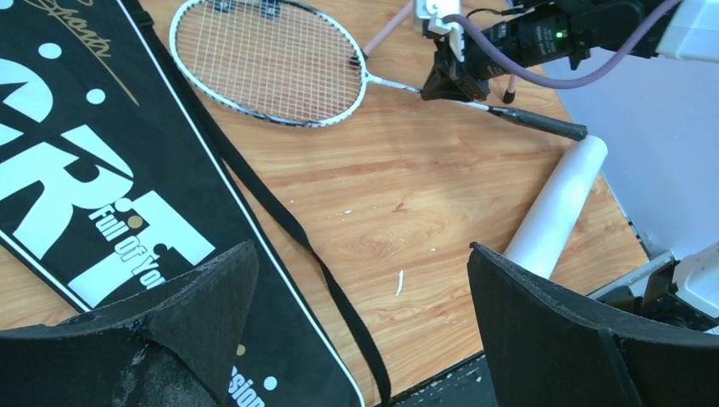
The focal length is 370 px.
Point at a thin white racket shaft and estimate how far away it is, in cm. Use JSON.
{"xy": [376, 80], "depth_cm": 53.9}
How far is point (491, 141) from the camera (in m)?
0.626
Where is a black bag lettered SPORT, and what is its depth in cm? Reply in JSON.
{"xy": [125, 208], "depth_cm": 32.9}
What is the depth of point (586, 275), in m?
0.595
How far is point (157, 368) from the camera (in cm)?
7.8
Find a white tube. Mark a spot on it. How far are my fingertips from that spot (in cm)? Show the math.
Where the fingertips would meet: at (362, 250), depth: about 14.9 cm
White tube: at (537, 243), depth: about 49.3 cm
Ahead = object depth - fingertip depth = 49.3 - 14.9 = 34.4 cm
Right of the fingertips: about 23.3 cm
Down from the fingertips: about 3.2 cm
Distance = sqrt(ahead^2 + right^2 + down^2) = sqrt(34.4^2 + 23.3^2 + 3.2^2) = 41.7 cm
